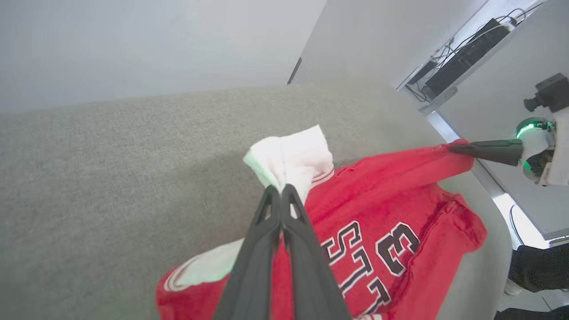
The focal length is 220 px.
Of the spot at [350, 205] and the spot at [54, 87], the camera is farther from the spot at [54, 87].
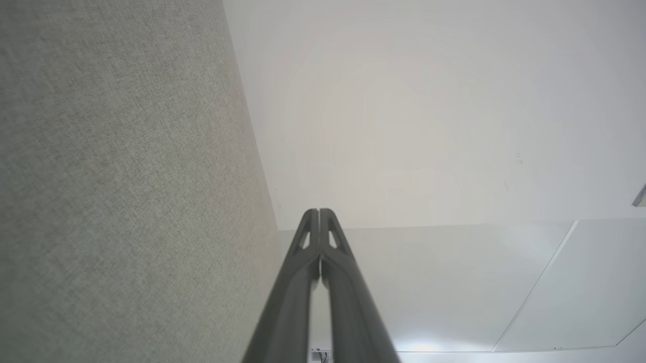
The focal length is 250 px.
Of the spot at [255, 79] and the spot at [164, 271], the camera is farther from the spot at [255, 79].
